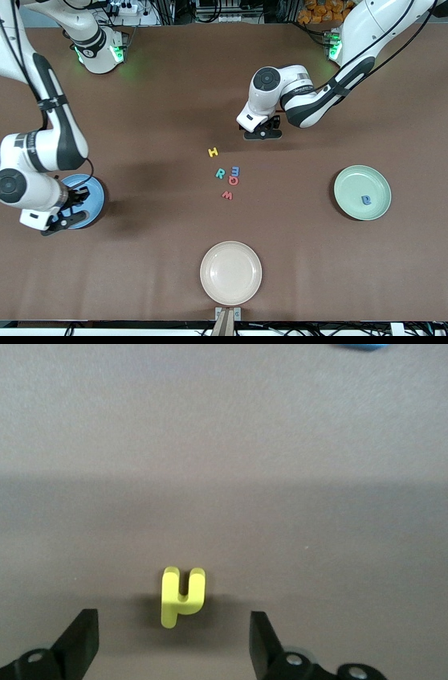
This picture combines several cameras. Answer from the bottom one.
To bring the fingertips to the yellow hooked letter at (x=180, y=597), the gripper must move 0.3 cm right, 1.5 cm up and 0.9 cm forward.
